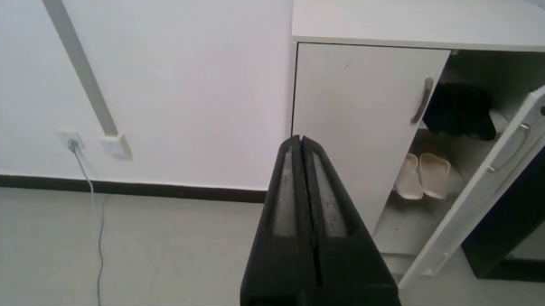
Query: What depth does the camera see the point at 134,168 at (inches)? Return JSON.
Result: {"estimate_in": 39}
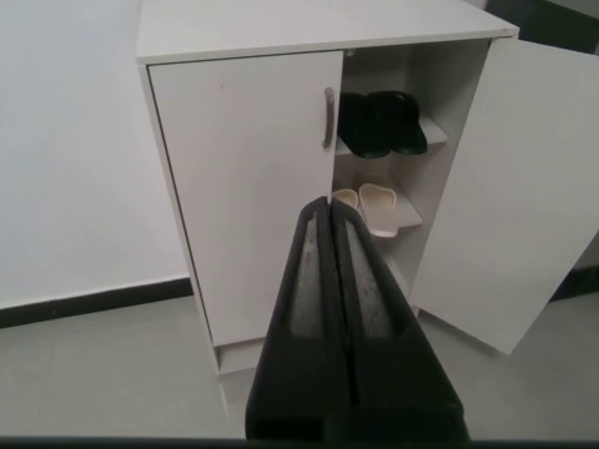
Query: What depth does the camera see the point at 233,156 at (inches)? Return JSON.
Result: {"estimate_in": 20}
